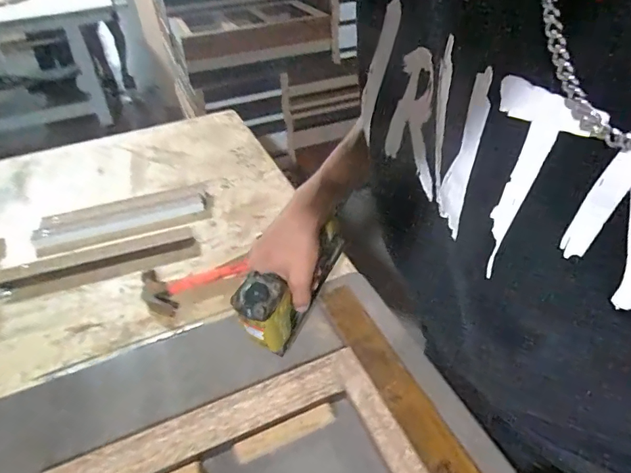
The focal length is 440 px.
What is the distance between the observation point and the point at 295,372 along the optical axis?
521 millimetres

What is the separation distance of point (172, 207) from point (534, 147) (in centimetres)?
73.5

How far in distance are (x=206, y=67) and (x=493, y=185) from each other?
1.56 m

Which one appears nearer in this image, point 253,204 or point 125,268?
point 125,268

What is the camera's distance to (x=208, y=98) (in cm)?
162.9

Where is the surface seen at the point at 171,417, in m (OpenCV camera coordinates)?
(-0.160, 0.202, 0.488)

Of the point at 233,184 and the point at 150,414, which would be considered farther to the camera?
the point at 233,184

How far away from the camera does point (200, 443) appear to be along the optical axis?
1.517 feet

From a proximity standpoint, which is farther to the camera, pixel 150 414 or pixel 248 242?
pixel 248 242

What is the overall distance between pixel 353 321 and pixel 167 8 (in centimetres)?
159.8

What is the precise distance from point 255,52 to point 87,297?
134.3cm

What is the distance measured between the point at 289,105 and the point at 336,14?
37.9 cm

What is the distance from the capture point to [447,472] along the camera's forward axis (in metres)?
0.43

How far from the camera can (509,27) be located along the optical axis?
10.85 inches

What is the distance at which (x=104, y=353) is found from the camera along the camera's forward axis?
595 mm

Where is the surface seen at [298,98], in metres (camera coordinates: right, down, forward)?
(-0.069, -0.570, 1.801)

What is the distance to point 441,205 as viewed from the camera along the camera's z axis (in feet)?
1.04

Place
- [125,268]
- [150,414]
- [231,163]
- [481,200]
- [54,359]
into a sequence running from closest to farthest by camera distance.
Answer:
1. [481,200]
2. [150,414]
3. [54,359]
4. [125,268]
5. [231,163]

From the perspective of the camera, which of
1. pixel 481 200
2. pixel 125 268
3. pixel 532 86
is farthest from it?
pixel 125 268

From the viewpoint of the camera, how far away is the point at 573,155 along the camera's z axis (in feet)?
0.68

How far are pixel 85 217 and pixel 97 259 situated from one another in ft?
0.45

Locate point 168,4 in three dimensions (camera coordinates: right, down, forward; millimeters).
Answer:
(-567, -894, 1688)

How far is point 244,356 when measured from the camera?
1.863 feet
